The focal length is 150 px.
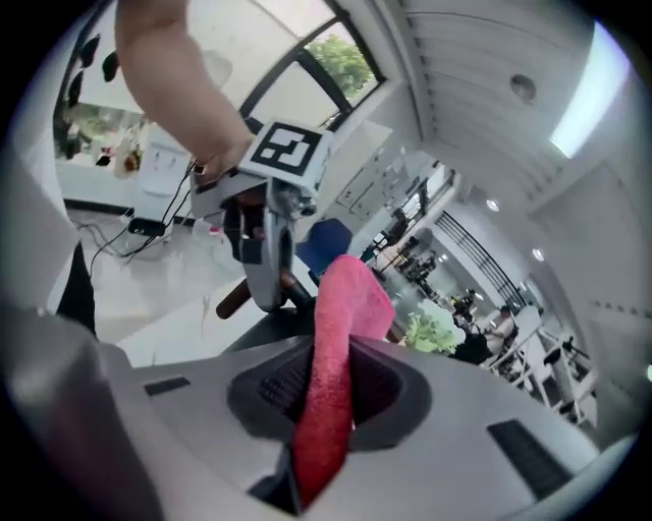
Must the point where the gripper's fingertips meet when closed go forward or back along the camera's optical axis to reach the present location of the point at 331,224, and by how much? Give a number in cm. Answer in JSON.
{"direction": "forward", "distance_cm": 145.4}

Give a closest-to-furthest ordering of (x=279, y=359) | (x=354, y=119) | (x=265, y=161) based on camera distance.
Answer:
(x=279, y=359) < (x=265, y=161) < (x=354, y=119)

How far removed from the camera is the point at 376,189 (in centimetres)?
172.2

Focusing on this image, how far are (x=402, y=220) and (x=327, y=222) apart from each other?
266.4 cm

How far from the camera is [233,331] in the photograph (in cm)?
26.0

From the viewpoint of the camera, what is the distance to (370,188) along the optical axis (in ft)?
5.42

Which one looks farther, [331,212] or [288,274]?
[331,212]

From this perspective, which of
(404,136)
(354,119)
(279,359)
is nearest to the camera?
(279,359)

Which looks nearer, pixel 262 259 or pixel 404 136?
pixel 262 259

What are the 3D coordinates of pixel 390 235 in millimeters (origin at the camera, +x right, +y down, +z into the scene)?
(1390, -505, 3450)

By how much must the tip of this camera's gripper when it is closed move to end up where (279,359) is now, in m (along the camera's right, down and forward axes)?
(-0.018, -0.003, -0.042)

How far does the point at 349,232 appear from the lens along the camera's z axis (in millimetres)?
1540

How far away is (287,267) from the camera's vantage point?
0.20 metres

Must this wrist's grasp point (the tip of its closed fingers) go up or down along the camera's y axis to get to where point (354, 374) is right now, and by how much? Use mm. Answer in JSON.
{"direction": "down", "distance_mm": 23}

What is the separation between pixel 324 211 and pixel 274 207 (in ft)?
4.84

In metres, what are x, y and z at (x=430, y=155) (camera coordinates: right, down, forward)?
(1.679, -1.733, 2.052)

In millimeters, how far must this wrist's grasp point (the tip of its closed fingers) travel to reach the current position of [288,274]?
75

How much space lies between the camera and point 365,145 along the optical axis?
1.31 m

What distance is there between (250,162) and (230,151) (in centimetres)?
4.8

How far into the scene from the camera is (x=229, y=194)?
0.378ft

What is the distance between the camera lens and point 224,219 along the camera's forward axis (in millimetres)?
136

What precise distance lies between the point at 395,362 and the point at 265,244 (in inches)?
5.10

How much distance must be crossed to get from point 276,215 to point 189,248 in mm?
1417

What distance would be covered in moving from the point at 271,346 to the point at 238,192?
0.399ft

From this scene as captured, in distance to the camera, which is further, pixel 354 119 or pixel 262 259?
pixel 354 119

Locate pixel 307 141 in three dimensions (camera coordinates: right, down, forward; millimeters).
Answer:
(-21, -102, 116)

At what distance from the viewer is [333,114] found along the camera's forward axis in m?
1.50
